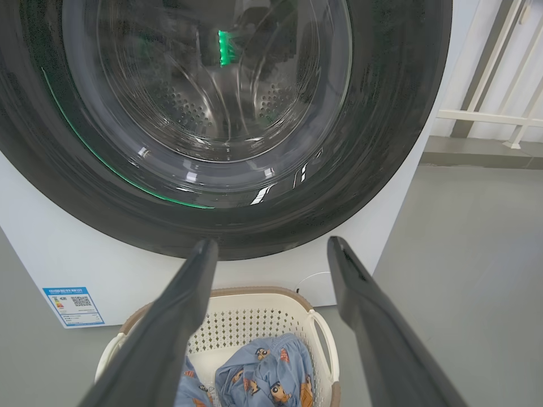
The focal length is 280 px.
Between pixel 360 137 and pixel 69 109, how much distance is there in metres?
0.315

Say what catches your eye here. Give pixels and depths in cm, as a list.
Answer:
- white railing (541, 74): 118.1 cm

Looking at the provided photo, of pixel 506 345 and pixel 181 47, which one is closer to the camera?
pixel 181 47

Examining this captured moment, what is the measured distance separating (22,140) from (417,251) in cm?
83.0

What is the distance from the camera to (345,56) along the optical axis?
11.65 inches

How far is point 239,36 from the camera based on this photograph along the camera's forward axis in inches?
12.08

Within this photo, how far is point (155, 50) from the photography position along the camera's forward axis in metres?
0.304

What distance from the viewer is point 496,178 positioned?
3.809ft

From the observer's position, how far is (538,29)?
3.513 feet

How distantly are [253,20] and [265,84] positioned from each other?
2.80 inches

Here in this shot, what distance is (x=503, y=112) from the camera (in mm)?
1292

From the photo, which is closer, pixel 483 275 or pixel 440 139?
pixel 483 275

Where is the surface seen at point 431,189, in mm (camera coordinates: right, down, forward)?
(625, -52, 1052)

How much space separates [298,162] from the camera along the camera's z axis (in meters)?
0.367

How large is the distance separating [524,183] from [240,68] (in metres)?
1.398

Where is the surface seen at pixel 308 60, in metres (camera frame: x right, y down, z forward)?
(0.044, -0.168, 0.320)

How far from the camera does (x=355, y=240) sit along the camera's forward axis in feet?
1.515

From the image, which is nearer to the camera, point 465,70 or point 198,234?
point 198,234
